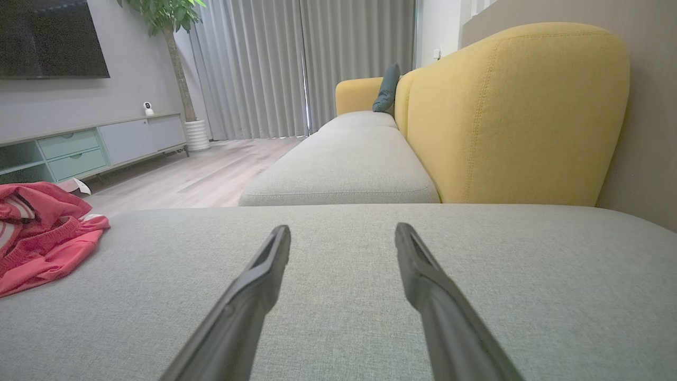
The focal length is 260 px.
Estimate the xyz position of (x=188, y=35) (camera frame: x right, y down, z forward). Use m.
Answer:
(-2.028, -2.369, 3.417)

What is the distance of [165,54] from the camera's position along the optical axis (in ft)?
10.026

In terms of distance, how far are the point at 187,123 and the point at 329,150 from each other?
2.938 meters

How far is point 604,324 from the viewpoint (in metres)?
0.211

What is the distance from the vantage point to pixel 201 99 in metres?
3.799

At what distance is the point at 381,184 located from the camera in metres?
0.677

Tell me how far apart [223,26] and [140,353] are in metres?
4.351

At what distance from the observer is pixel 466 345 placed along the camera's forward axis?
0.200 ft

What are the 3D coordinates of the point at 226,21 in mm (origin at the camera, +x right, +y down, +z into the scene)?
(-1496, -2534, 3403)

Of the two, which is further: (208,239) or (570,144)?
(570,144)

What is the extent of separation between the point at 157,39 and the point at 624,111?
4.043m

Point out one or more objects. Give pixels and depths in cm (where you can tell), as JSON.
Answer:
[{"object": "garment", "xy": [43, 238]}, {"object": "low sideboard", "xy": [90, 145], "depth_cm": 194.2}]

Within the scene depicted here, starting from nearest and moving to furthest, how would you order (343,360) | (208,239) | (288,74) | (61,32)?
(343,360)
(208,239)
(61,32)
(288,74)

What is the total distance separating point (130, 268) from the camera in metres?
0.338

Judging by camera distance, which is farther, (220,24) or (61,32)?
(220,24)

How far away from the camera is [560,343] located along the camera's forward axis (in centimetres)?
20.0

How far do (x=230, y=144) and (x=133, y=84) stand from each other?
4.079 feet

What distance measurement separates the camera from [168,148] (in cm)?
273.1
